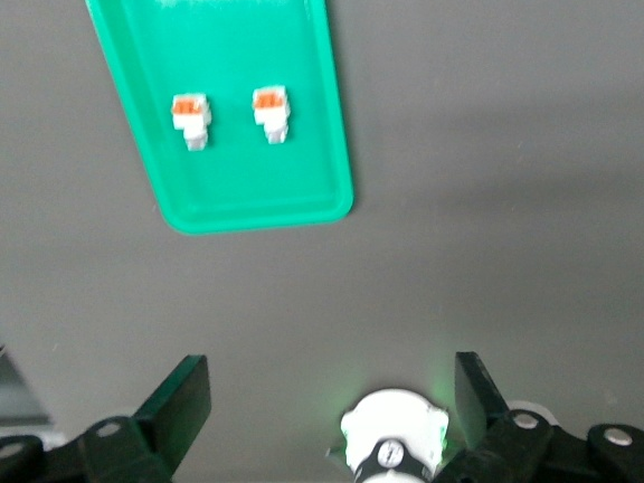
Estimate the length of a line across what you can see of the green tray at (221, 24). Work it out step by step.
Actual size ≈ 26.4 cm
Opposite edges: (123, 104), (334, 72)
Apparent size = √((334 − 123)² + (104 − 72)²) = 213 px
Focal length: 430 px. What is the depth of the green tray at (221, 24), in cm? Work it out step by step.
Depth = focal length × actual size / apparent size = 430 × 26.4 / 213 = 53.3 cm
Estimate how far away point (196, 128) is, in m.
0.535
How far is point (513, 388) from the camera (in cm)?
72.2
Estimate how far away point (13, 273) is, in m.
0.690
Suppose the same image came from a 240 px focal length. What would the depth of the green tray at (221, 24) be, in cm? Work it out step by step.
Depth = focal length × actual size / apparent size = 240 × 26.4 / 213 = 29.7 cm
